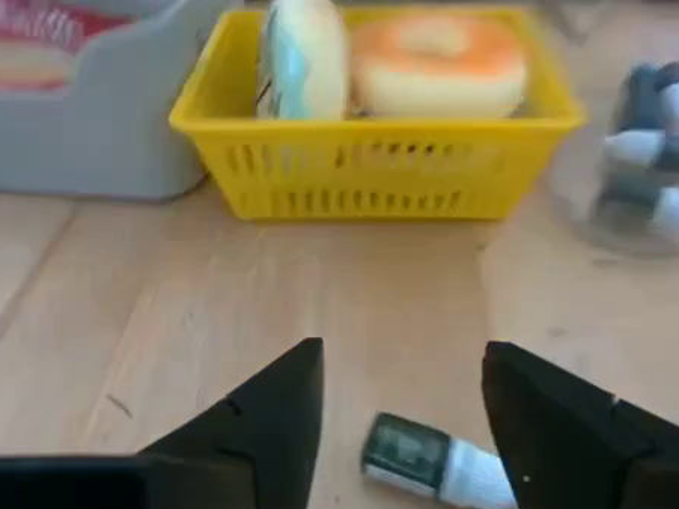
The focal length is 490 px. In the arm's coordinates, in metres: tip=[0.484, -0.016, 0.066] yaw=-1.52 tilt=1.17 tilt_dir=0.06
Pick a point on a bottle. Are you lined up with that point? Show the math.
Bottle: at (438, 458)
Where the gripper would land if lowered vertically: (395, 447)
Offset right in the image ≈ 0.012 m
Offset up in the image ≈ -0.004 m
Image right, in the arm's axes = (cos(yaw), sin(yaw)) = (cos(-1.52), sin(-1.52)) = (0.051, -0.999)
Image up, in the arm's axes = (-sin(yaw), cos(yaw)) = (0.999, 0.051)
Move = offset right · image right + offset up · image up = 0.012 · (0.051, -0.999) + (-0.004) · (0.999, 0.051) = (-0.003, -0.012) m
Target = tip + move = (0.484, -0.016) + (-0.003, -0.012) = (0.481, -0.028) m
Distance to move = √((-0.003)² + (-0.012)²) = 0.012 m
Lined up (within 0.02 m)? 0.012 < 0.02, so yes
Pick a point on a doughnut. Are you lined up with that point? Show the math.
Doughnut: at (440, 60)
Where the gripper would land if lowered vertically: (395, 447)
Offset right in the image ≈ 0.024 m
Offset up in the image ≈ 0.136 m
Image right, in the arm's axes = (cos(yaw), sin(yaw)) = (cos(-1.52), sin(-1.52)) = (0.051, -0.999)
Image up, in the arm's axes = (-sin(yaw), cos(yaw)) = (0.999, 0.051)
Move = offset right · image right + offset up · image up = 0.024 · (0.051, -0.999) + 0.136 · (0.999, 0.051) = (0.137, -0.017) m
Target = tip + move = (0.484, -0.016) + (0.137, -0.017) = (0.621, -0.033) m
Distance to move = √(0.137² + (-0.017)²) = 0.138 m
Lined up (within 0.02 m)? 0.138 ≥ 0.02, so no
